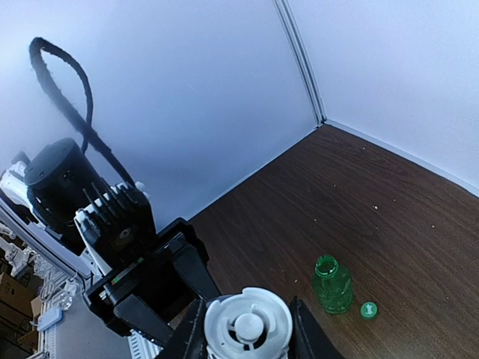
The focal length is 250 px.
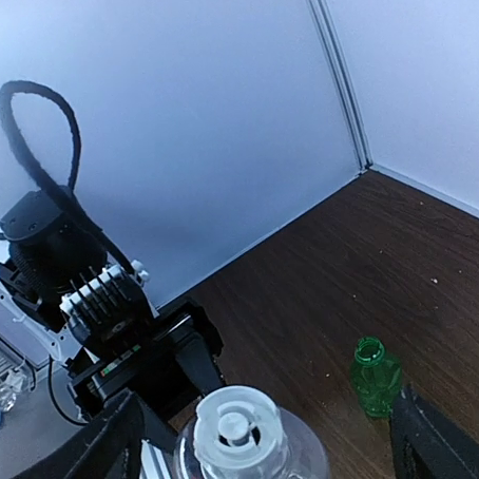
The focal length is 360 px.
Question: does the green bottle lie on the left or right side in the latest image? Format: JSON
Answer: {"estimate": "right"}

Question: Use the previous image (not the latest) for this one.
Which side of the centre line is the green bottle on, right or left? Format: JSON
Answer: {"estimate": "right"}

